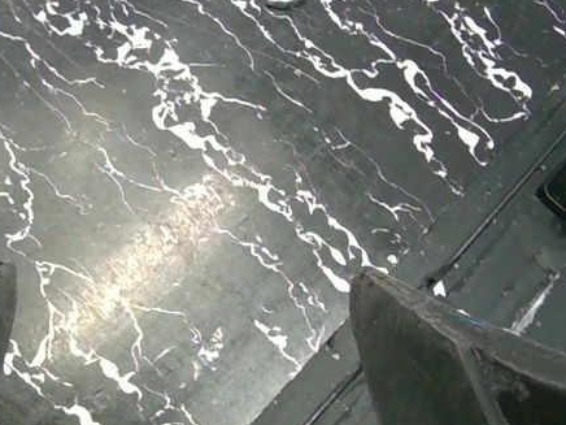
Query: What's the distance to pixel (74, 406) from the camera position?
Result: 34.4 centimetres
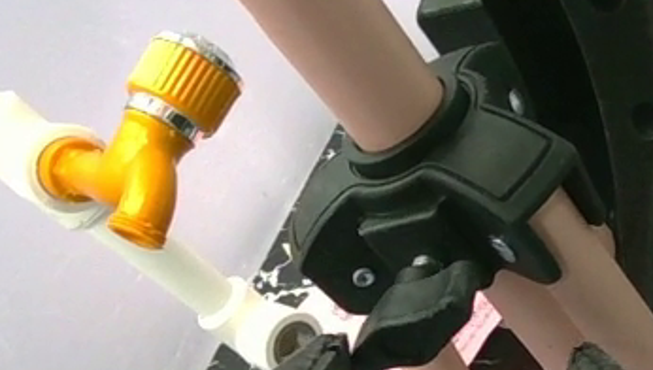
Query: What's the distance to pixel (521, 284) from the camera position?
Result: 14.9 centimetres
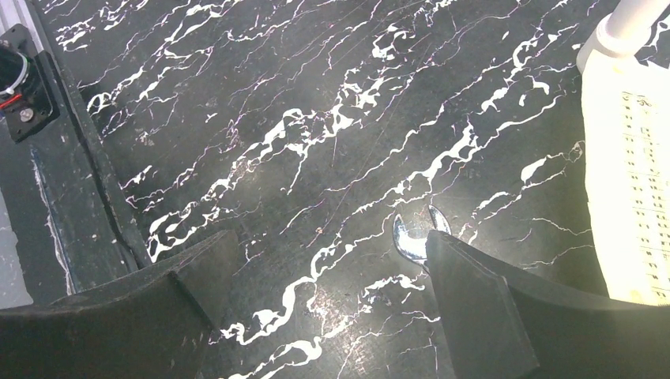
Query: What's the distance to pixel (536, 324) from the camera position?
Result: 7.0 centimetres
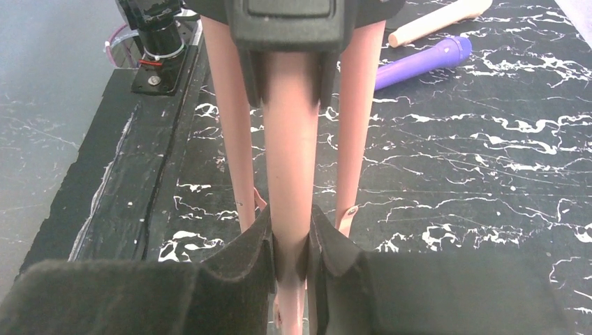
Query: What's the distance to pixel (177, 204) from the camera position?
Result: 37.9 centimetres
